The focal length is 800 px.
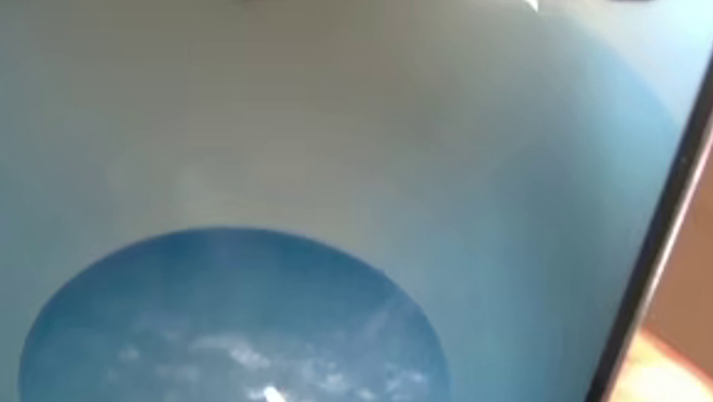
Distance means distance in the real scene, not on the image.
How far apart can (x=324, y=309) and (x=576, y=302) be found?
0.071ft

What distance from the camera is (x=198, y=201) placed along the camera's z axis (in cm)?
6.4

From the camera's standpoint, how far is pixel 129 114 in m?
0.060

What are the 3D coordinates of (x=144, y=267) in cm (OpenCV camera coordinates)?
(-1.8, 0.6, 6.7)

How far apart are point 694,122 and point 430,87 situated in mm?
20

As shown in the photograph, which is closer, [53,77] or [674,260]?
[53,77]

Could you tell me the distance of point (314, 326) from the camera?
7.2 centimetres

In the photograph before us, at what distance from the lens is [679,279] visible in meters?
0.842

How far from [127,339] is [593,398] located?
0.143ft

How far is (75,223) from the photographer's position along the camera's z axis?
0.209 ft

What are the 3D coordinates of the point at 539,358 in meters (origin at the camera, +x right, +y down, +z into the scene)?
(0.016, 0.014, 0.075)

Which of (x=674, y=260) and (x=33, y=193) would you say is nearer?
(x=33, y=193)

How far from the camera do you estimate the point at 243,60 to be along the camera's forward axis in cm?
5.9

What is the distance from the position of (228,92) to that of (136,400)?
0.032 metres

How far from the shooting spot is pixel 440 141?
6.4cm

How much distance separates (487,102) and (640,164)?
0.014 m

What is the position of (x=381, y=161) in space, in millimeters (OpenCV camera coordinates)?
(2, -3, 64)

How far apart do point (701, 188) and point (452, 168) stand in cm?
80.2

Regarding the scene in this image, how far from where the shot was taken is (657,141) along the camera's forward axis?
6.6cm

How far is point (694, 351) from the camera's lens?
85.9 centimetres
